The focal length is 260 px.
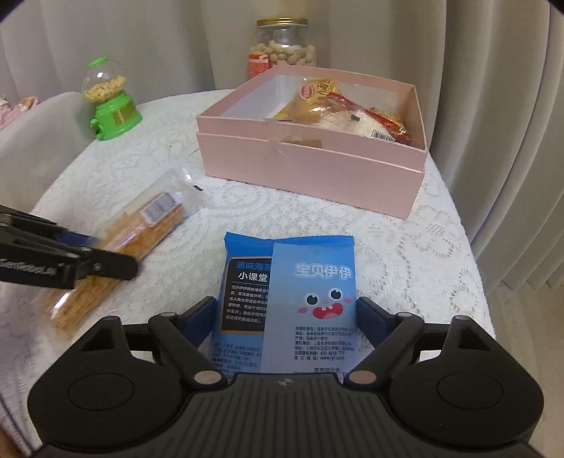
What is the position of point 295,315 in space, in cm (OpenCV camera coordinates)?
(0.5, 3.3, 11.6)

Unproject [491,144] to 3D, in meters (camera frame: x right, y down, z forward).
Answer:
(0.408, -0.193, 0.378)

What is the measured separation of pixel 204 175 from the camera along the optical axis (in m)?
0.26

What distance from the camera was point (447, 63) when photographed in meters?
0.30

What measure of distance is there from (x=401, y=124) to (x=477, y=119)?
0.26 meters

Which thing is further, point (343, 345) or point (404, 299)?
point (404, 299)

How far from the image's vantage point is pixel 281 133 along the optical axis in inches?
7.58

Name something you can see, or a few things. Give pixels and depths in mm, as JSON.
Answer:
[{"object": "pink box", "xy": [310, 165], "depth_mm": 207}]

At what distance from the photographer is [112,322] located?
0.249ft

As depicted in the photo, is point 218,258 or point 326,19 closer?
point 218,258

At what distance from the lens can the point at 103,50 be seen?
35.9 centimetres

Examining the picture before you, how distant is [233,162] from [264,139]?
0.04 metres

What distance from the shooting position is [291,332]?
0.11 m

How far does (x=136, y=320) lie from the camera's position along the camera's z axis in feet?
0.52

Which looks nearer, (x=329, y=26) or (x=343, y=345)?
(x=343, y=345)

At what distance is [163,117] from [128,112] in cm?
6.6

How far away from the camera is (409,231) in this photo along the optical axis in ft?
0.66

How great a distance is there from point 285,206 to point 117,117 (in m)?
0.36
